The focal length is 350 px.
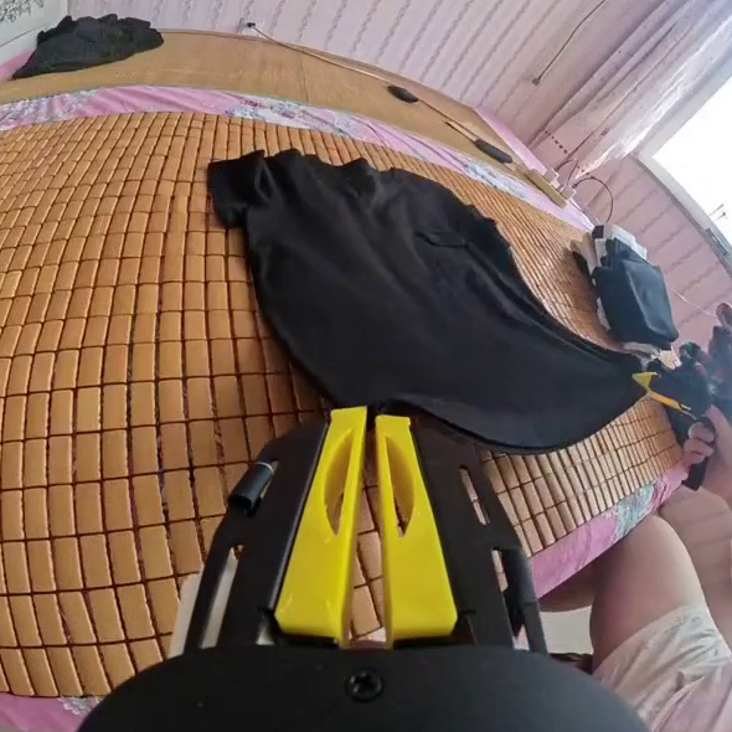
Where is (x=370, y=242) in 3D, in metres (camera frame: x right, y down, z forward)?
(0.005, -0.145, 0.401)

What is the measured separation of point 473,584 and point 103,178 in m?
0.527

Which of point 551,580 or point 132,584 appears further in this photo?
point 551,580

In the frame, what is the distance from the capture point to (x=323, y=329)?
0.317 m

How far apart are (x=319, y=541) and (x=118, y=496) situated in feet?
0.656

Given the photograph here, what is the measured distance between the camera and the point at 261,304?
31.5 centimetres

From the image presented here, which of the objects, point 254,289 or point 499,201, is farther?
point 499,201

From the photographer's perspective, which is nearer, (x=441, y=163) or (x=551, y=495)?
(x=551, y=495)

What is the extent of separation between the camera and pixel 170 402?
237 mm

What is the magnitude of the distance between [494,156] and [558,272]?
556 millimetres

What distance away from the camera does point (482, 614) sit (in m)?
0.054

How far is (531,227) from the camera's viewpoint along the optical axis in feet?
2.438

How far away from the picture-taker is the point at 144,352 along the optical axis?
0.247 m

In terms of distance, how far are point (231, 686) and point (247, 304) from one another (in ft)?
1.011

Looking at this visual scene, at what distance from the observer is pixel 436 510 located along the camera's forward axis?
79mm

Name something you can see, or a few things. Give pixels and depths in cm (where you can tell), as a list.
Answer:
- black short sleeve shirt (398, 298): 36.3 cm
- bamboo mat (51, 323)

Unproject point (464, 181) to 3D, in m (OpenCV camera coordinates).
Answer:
(0.218, -0.423, 0.723)

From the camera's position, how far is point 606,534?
0.361 meters
